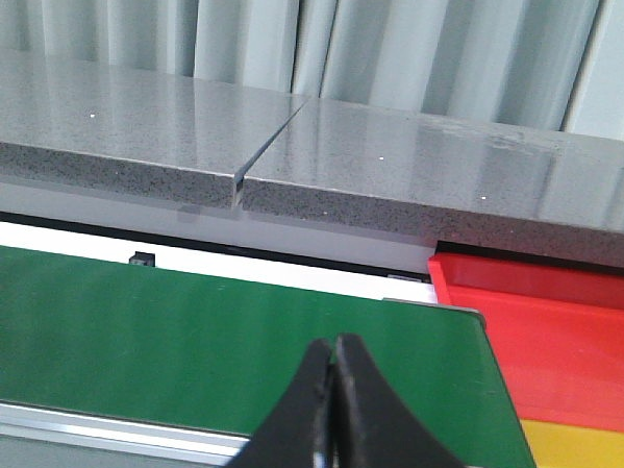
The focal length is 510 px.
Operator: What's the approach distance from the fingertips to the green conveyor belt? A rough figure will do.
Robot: Around 0.17 m to go.
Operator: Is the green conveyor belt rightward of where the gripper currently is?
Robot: no
